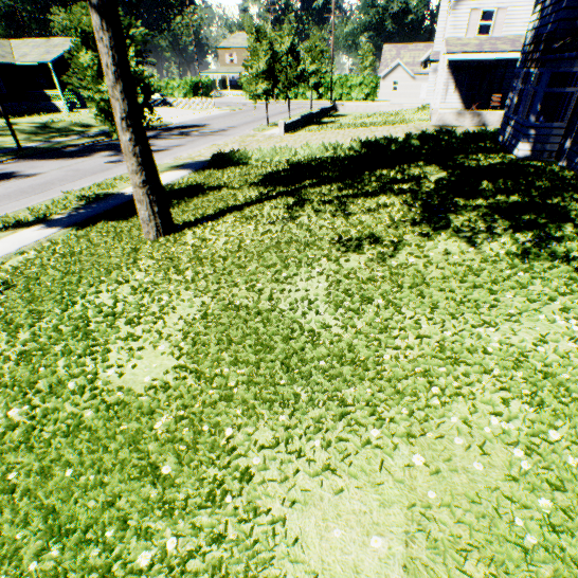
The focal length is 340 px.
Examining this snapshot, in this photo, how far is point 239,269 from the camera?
22.4 feet

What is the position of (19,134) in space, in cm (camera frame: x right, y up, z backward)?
(-2041, 1164, -2747)

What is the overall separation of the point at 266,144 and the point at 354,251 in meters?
18.8

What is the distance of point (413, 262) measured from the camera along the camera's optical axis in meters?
5.86

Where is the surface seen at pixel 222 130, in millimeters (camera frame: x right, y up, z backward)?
(-5495, 13262, -29551)

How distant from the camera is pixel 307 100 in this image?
57.3 m

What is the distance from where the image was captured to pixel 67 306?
21.2ft

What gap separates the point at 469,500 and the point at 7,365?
6.18 metres

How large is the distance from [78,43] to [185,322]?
14107 mm

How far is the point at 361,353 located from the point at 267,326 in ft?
4.65

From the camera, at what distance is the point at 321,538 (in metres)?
2.50

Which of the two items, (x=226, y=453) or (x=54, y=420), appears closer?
(x=226, y=453)

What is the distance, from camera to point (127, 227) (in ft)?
34.8

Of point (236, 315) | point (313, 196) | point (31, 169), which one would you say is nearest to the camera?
point (236, 315)

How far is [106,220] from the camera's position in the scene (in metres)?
11.6

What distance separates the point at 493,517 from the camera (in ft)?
8.03

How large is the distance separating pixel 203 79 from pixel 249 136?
49.6m

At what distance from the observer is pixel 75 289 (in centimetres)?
711

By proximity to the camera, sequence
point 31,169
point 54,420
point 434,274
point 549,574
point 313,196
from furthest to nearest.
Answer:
point 31,169 > point 313,196 > point 434,274 > point 54,420 > point 549,574

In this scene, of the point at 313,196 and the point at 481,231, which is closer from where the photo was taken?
the point at 481,231

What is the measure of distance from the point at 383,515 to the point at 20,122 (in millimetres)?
40166

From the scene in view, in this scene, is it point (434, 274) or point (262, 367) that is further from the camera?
point (434, 274)

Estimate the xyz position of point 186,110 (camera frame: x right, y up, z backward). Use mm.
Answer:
(-12641, 22177, -44188)
